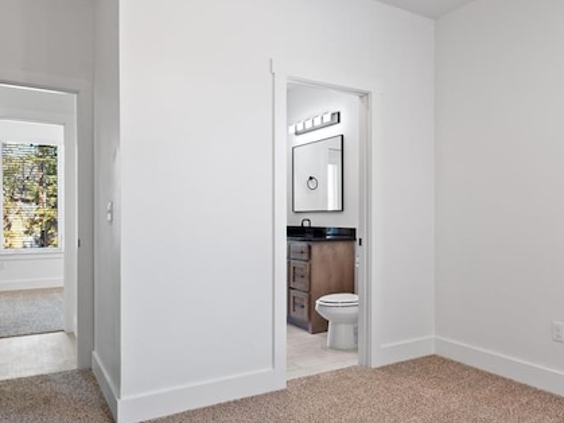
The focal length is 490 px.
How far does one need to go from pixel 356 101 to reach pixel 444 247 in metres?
1.77

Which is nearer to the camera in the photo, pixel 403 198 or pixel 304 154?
pixel 403 198

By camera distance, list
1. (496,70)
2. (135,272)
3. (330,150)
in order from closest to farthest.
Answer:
(135,272) < (496,70) < (330,150)

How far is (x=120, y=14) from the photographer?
256 centimetres

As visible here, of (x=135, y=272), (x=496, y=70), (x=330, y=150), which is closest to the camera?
(x=135, y=272)

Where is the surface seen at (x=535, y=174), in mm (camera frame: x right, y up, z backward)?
(1609, 235, -3051)

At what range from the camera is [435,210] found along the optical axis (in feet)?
12.5

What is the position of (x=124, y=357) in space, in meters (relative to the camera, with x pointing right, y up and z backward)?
(-0.82, -0.76, -2.54)

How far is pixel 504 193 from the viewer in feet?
10.7

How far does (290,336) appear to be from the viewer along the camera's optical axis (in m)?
4.34

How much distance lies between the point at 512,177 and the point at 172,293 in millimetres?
2293

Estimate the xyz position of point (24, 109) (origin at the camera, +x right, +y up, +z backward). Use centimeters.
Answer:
(-245, 97, -468)

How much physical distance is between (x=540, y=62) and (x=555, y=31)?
191 mm

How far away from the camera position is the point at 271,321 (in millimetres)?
2997

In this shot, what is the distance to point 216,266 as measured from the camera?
9.22ft

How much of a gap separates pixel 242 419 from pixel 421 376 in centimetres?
132

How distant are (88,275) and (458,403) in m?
2.61

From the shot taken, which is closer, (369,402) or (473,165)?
(369,402)

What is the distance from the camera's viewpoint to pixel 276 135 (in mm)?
3021

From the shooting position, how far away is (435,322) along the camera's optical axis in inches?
149

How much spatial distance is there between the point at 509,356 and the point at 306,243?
192 cm

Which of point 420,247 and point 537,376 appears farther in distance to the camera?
point 420,247

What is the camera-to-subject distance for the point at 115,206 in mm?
2662
